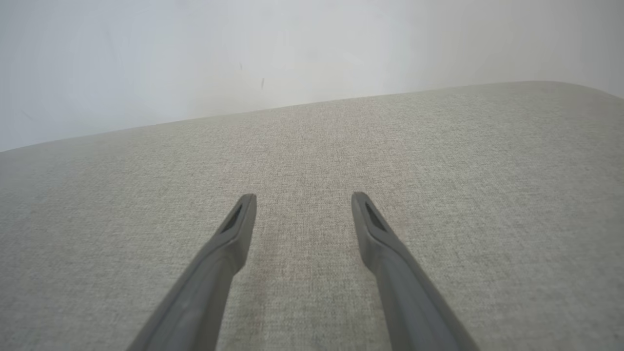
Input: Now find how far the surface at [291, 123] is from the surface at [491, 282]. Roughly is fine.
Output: 21 cm.
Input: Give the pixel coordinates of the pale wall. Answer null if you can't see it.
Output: [293, 48]
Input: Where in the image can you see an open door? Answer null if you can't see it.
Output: null
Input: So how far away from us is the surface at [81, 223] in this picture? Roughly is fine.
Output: 16 cm.
